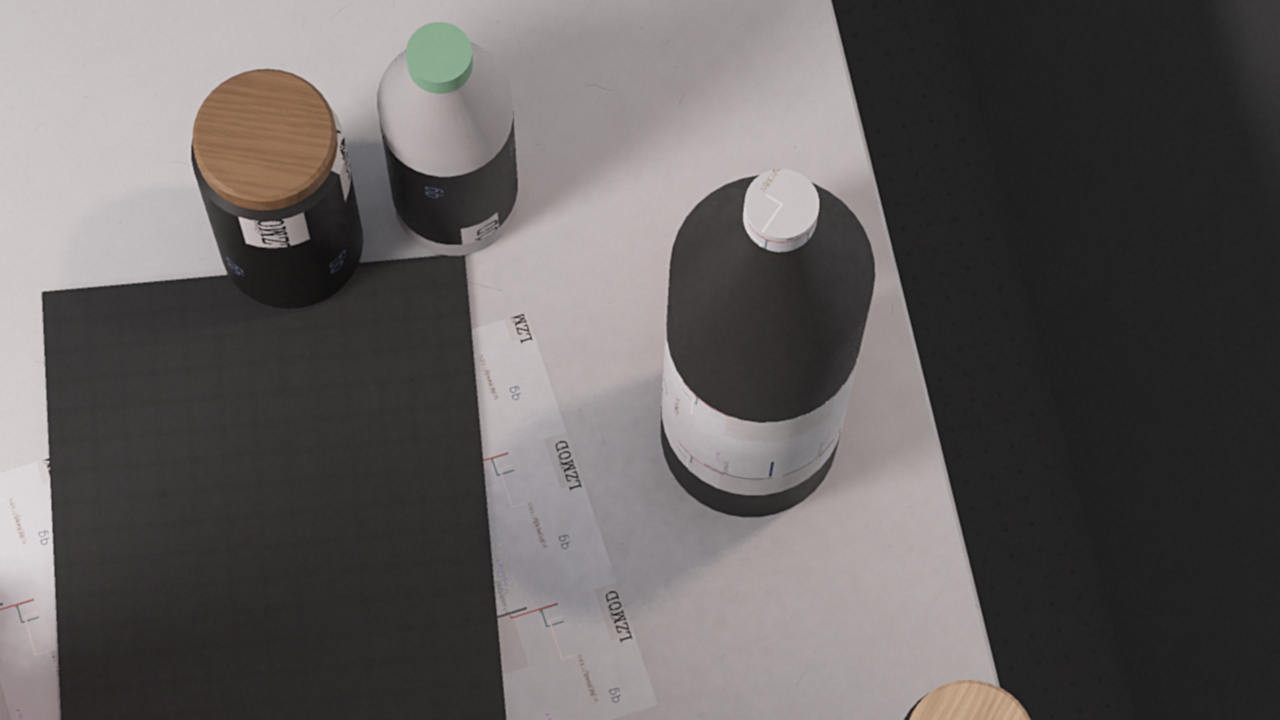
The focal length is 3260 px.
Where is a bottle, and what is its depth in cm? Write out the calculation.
Pixel: (762, 341)
Edge pixels: (665, 337), (859, 349)
Span in pixels = sqrt((859 - 665)**2 + (349 - 337)**2) = 194 px
Physical span ~ 8.7 cm
Depth = focal length * physical span / span in pixels = 3260 * 8.7 / 194 = 146.2 cm
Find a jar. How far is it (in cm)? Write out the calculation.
Pixel: (277, 188)
Edge pixels: (204, 203), (351, 174)
Span in pixels = sqrt((351 - 204)**2 + (203 - 174)**2) = 150 px
Physical span ~ 6.9 cm
Depth = focal length * physical span / span in pixels = 3260 * 6.9 / 150 = 150.0 cm
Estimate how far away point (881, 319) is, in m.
1.63
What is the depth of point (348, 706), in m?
1.56
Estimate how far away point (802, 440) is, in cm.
148.9
